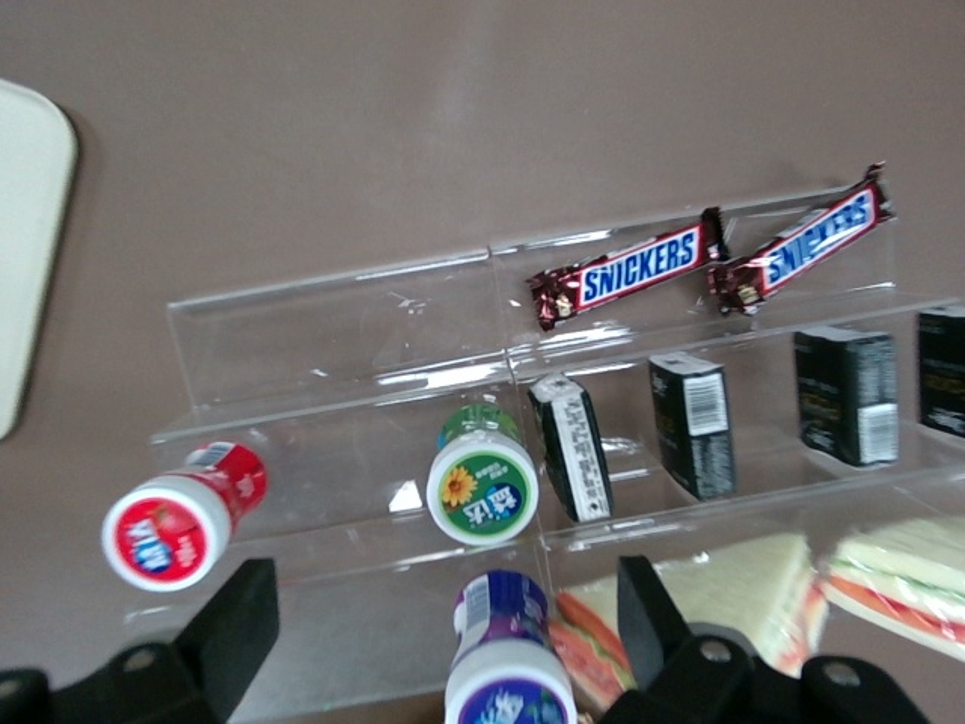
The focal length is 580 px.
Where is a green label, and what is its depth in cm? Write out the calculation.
Location: (483, 486)
Edges: (438, 493), (526, 493)
Size in pixels = 526 - 438 = 88 px
Actual size ≈ 4.4 cm
Depth = focal length * actual size / size in pixels = 580 * 4.4 / 88 = 29.0 cm
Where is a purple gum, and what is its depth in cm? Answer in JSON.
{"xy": [505, 671], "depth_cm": 23.4}
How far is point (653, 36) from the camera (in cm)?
41.4
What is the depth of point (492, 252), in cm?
43.2
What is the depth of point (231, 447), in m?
0.35
